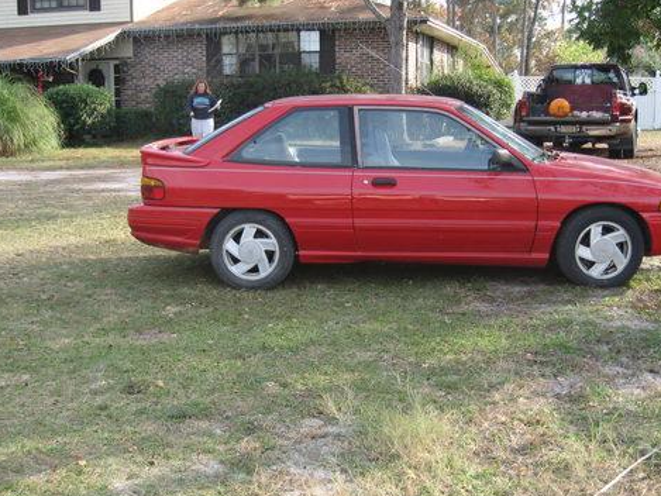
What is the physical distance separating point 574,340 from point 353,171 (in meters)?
2.12

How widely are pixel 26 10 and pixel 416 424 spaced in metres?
27.3

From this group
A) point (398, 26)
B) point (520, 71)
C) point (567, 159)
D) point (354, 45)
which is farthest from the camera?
point (520, 71)

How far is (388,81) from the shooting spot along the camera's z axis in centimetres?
2422

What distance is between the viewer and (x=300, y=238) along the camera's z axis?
6.74 metres

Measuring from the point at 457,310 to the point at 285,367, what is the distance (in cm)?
158

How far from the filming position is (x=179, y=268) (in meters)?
7.72

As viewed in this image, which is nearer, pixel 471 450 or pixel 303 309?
pixel 471 450

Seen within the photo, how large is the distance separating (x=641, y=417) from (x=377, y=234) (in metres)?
2.87

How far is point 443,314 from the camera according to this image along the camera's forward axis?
604cm

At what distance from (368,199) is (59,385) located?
8.72 feet

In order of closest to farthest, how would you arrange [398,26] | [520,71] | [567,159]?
[567,159]
[398,26]
[520,71]

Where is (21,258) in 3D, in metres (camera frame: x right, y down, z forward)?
(-2.73, 0.09, 8.25)

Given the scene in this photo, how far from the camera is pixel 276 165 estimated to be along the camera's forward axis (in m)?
6.80

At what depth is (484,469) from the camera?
12.1 feet

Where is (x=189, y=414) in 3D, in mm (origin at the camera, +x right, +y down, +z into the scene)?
(-664, 788, 4361)

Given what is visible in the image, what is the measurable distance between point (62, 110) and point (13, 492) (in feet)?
72.1

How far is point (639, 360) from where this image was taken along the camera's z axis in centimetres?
497

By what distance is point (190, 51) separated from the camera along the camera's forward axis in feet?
86.1

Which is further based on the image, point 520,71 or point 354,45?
point 520,71

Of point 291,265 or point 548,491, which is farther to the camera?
point 291,265

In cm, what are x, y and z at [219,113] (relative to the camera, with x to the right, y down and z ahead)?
(-294, -356, 2451)

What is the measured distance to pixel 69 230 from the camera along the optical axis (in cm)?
979
